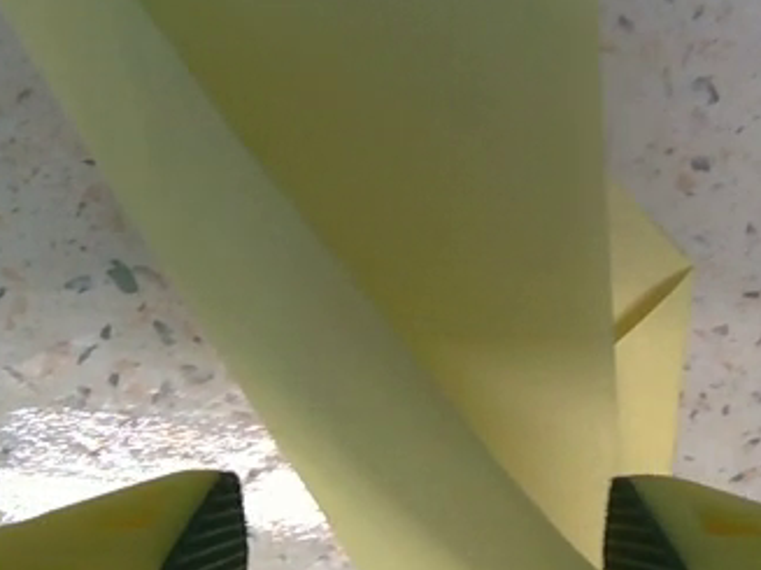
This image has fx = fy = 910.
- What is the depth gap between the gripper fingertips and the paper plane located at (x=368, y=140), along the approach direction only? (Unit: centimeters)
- 3.9 centimeters ahead.
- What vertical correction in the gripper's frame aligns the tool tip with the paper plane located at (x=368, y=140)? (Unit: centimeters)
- The gripper should go 2.5 centimeters up.
